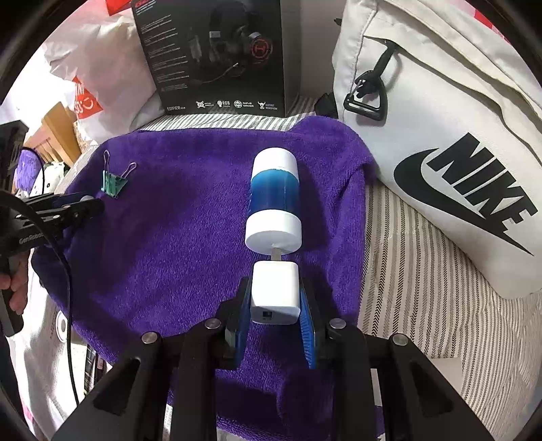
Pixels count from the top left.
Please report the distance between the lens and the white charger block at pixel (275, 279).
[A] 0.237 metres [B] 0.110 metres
[B] 0.110 metres
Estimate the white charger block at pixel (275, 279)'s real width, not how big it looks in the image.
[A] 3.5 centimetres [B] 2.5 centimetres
[B] 2.5 centimetres
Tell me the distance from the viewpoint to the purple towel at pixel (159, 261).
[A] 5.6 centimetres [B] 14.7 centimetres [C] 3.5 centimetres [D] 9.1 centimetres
[B] 14.7 centimetres
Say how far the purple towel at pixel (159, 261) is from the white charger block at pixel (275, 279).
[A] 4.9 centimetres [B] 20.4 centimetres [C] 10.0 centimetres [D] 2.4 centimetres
[C] 10.0 centimetres
